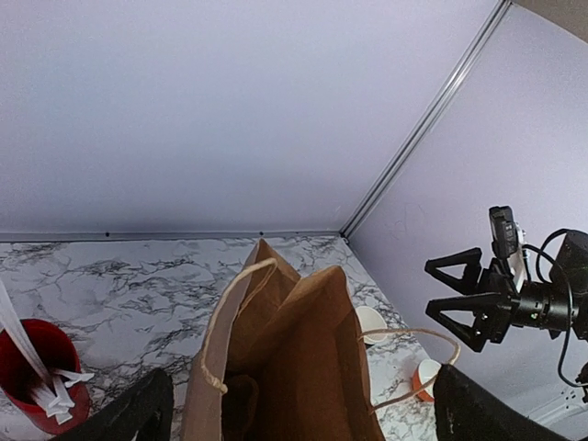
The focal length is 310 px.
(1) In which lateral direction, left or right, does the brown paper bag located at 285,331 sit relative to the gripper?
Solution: left
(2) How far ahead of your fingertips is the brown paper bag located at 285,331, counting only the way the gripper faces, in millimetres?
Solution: 228mm
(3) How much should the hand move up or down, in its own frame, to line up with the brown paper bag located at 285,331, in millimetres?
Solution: down 193mm
